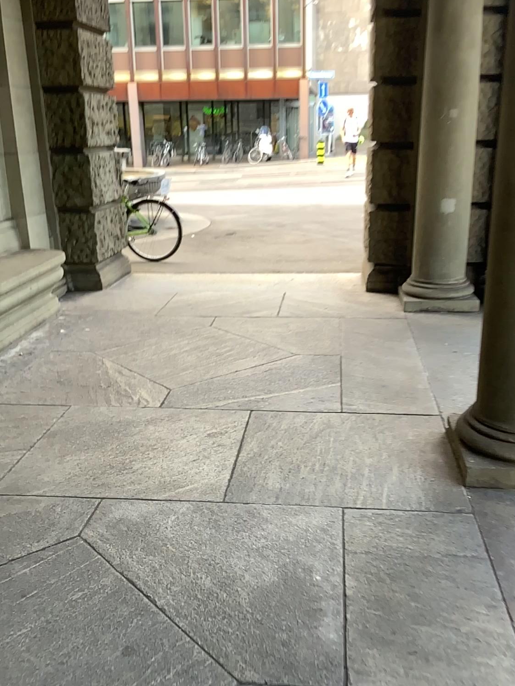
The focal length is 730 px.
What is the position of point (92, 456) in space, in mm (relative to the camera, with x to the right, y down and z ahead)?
(-767, 527, 3396)

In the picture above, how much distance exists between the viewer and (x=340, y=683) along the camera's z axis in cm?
199

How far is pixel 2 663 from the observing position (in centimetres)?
209

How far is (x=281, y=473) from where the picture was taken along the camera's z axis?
126 inches

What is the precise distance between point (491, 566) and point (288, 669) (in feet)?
2.84

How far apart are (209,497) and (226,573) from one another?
21.5 inches

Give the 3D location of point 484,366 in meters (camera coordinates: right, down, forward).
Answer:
(0.98, 0.10, 3.15)

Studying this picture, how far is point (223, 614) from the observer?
228 centimetres

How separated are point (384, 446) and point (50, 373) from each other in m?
2.18

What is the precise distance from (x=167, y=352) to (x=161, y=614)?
2713mm

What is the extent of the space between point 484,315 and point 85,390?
7.51 ft

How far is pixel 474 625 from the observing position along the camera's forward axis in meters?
2.21

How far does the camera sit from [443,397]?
158 inches

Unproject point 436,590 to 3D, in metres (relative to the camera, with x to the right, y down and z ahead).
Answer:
(0.59, 0.81, 2.38)

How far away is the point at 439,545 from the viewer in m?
2.63

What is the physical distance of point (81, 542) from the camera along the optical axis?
2.69m

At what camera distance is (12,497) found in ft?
9.90
